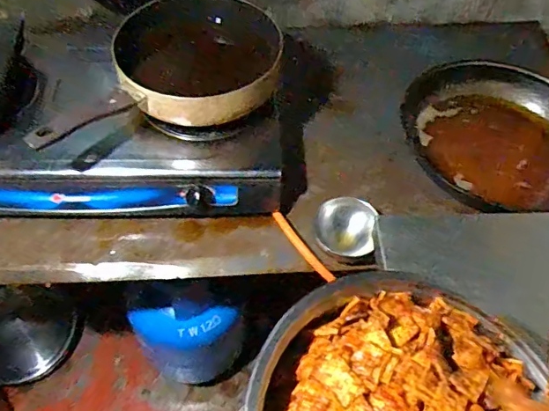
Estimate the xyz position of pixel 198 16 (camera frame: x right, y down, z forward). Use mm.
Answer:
(-138, -343, 914)

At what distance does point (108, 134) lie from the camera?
799 millimetres

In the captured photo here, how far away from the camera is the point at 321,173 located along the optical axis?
3.074 feet

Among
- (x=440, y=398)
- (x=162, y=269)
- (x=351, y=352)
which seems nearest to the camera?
(x=440, y=398)

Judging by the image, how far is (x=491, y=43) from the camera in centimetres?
127.0

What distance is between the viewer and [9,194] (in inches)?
30.28

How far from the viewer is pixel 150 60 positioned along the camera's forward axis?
0.89 meters

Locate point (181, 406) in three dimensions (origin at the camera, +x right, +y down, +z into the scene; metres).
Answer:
(-0.250, 0.536, 1.347)

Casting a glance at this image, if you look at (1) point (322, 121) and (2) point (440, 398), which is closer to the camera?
(2) point (440, 398)

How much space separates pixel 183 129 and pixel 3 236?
1.101 feet

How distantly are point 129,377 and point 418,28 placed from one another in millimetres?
1173

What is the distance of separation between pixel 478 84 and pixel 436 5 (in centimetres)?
28.8

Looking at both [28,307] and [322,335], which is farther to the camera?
[28,307]

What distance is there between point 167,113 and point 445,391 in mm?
596

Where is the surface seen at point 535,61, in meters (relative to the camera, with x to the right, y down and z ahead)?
(0.641, -0.356, 1.275)

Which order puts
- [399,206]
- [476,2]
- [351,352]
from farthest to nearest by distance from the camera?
[476,2] > [399,206] > [351,352]

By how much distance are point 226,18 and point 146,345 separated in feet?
2.38

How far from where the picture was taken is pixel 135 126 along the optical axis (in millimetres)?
824

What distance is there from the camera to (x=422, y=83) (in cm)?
103.0

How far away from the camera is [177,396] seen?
1359 millimetres

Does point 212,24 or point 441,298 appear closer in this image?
point 441,298

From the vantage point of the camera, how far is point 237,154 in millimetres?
938

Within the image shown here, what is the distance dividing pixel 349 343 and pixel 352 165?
520 mm
